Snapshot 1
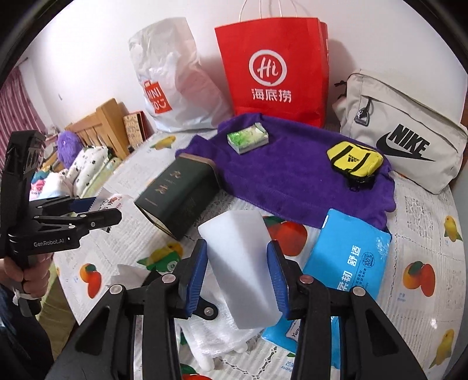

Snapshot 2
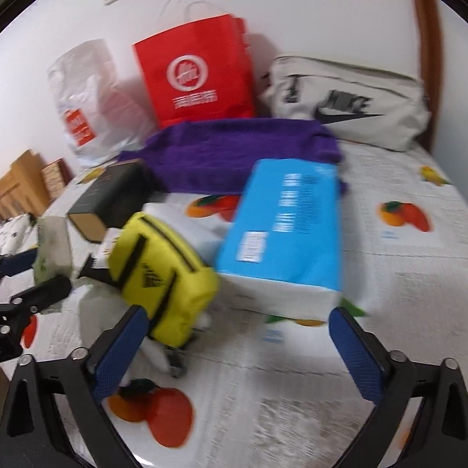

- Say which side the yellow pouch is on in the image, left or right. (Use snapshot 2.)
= left
